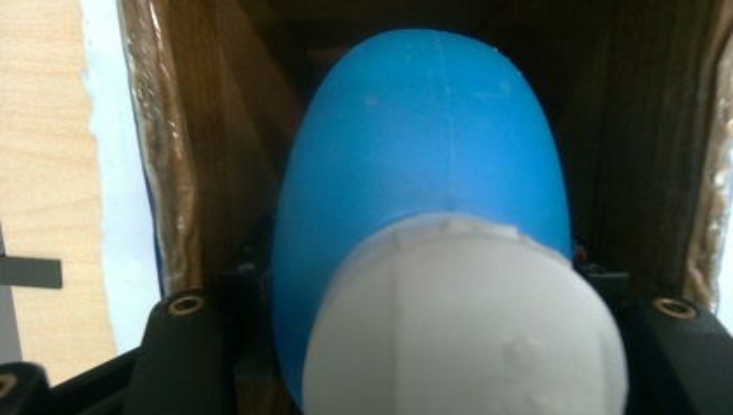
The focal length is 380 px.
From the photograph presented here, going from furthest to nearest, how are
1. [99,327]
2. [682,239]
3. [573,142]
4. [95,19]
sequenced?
[99,327] > [95,19] > [573,142] > [682,239]

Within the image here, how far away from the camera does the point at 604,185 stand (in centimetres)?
8.8

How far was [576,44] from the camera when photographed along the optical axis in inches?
4.00

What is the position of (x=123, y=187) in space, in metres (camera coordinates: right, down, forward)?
(-0.151, -0.012, 0.233)

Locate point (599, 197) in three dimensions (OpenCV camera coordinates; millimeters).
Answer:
(52, -2, 83)

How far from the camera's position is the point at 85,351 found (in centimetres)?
26.7

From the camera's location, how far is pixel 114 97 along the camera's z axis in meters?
0.224

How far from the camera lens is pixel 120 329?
0.814 ft

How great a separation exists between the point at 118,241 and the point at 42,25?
140mm

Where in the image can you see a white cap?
(464,325)

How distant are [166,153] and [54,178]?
254 mm

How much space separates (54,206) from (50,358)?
0.113 m

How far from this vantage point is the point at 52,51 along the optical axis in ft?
0.761

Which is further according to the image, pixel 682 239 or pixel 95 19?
pixel 95 19

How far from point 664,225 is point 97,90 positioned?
10.87 inches

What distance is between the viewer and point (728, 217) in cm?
6.3

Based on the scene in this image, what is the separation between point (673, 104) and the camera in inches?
2.71

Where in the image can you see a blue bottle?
(424, 173)
